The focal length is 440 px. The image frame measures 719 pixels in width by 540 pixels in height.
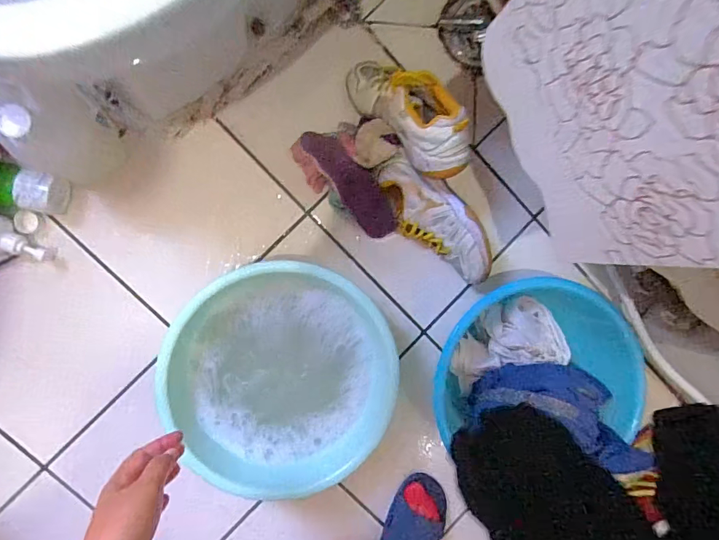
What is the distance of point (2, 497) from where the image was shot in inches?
29.93

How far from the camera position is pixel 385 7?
79.7 centimetres

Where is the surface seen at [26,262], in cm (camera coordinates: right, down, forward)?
(-54.9, -1.2, 72.3)

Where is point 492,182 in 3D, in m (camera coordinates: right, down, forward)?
(0.255, -0.168, 0.841)

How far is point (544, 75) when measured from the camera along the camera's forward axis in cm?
41.6

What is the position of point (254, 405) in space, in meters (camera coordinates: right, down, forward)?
(-0.179, 0.230, 0.745)

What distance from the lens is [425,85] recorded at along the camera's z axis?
677 mm

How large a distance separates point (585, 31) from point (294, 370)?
0.618m

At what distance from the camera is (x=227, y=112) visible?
768 millimetres

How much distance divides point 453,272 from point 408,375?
27.5 centimetres

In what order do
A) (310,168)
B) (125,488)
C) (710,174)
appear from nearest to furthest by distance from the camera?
(710,174), (125,488), (310,168)

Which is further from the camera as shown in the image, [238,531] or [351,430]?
[238,531]

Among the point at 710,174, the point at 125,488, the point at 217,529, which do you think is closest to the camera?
the point at 710,174

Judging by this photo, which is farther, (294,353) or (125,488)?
(294,353)

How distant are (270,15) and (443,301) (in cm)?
58.6

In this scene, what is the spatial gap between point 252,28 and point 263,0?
4.6 centimetres

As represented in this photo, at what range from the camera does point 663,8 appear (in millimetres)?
281

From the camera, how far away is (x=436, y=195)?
733 mm

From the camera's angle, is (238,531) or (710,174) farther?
(238,531)

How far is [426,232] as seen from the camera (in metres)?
0.776

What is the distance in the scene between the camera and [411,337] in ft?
2.704

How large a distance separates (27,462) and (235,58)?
2.579 feet

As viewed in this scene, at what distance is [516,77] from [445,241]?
34.2cm
